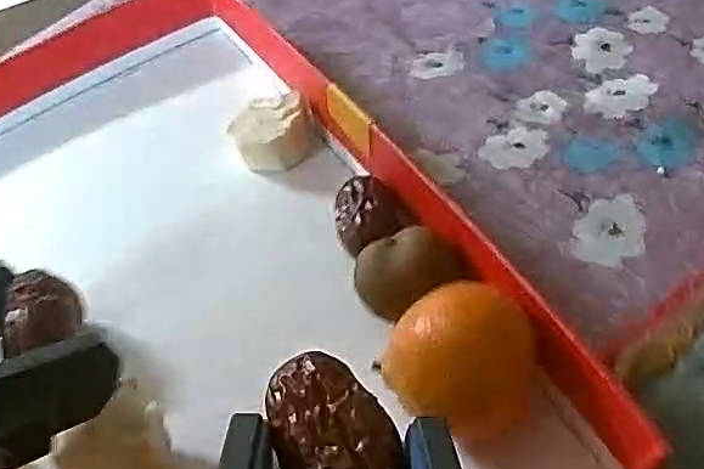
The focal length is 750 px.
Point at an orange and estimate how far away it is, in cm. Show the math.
Position in the image: (461, 360)
Edge pixels: (398, 323), (530, 389)
Size in pixels = √((530 − 398)² + (389 − 323)²) = 148 px
Real size ≈ 3.1 cm
Distance from the camera = focal length × real size ÷ size in pixels = 750 × 3.1 ÷ 148 = 15.7 cm
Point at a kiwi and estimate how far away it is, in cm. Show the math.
Position in the image: (414, 260)
Edge pixels: (358, 296), (449, 243)
Size in pixels = √((449 − 358)² + (296 − 243)²) = 105 px
Real size ≈ 2.6 cm
Distance from the camera = focal length × real size ÷ size in pixels = 750 × 2.6 ÷ 105 = 18.6 cm
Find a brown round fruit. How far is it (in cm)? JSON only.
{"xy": [339, 447], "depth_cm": 11.5}
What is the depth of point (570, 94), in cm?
24.7
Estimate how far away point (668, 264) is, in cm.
19.5
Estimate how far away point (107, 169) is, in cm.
26.0
